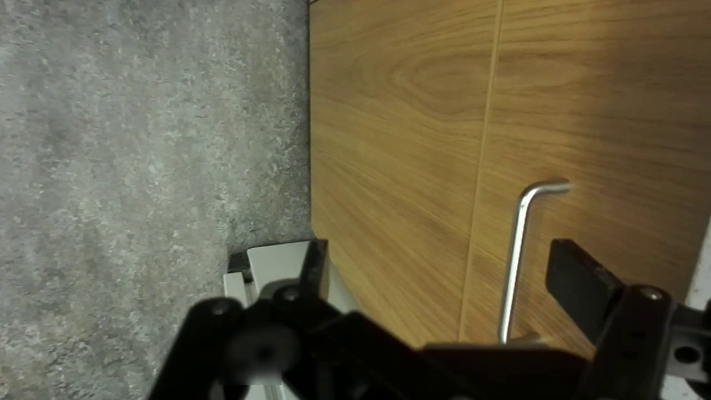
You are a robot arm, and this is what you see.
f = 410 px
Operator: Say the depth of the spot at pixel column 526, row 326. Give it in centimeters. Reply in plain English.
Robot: The z-distance from the camera to the spot at pixel column 526, row 326 is 27.1 cm.
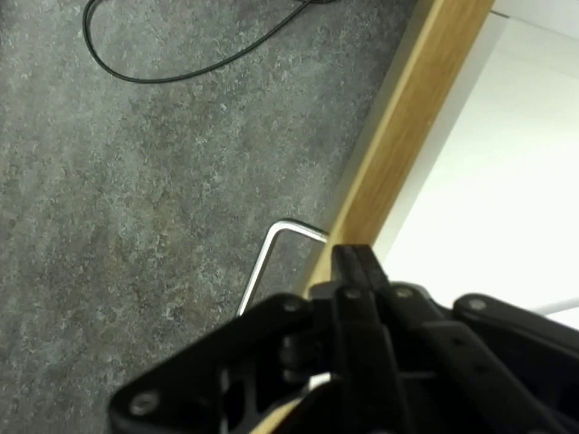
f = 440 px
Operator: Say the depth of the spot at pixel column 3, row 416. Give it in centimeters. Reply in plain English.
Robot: The z-distance from the camera to the spot at pixel column 3, row 416 is 147.9 cm.
